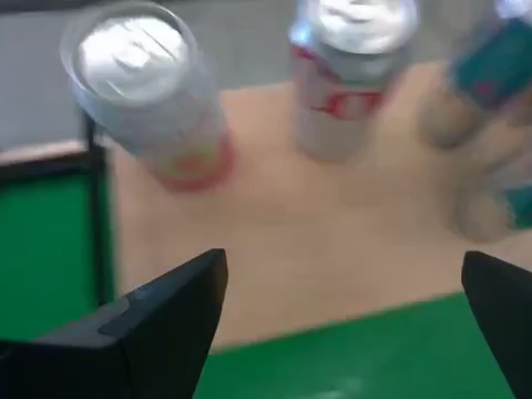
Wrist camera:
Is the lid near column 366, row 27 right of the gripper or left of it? right
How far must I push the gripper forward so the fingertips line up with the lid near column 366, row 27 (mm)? 88 millimetres
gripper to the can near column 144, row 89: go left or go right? left
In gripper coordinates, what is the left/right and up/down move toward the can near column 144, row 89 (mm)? left: 84 millimetres; up: 49 millimetres
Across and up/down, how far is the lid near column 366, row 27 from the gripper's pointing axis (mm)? right: 14 millimetres; up: 76 millimetres
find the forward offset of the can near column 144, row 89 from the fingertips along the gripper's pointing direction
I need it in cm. 6.5 centimetres
